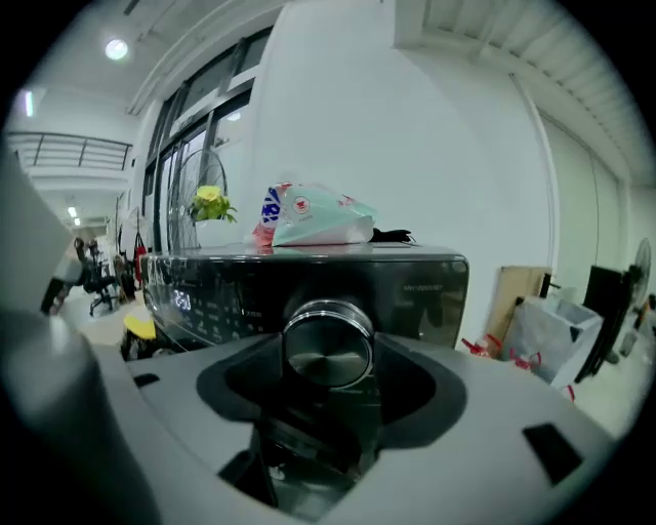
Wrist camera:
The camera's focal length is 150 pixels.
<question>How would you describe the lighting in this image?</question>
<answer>The scene is brightly lit, with ceiling lights visible on the left.</answer>
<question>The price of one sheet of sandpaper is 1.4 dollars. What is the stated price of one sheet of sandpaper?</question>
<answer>The stated price of one sheet of sandpaper is 1.4 dollars.</answer>
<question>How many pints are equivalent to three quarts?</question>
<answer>Three quarts are equivalent to six pints.</answer>
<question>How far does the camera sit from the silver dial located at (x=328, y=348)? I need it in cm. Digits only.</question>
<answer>9</answer>
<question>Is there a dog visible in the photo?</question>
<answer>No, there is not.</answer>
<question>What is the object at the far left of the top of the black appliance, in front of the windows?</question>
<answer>It is a bunch of yellow flowers with green leaves.</answer>
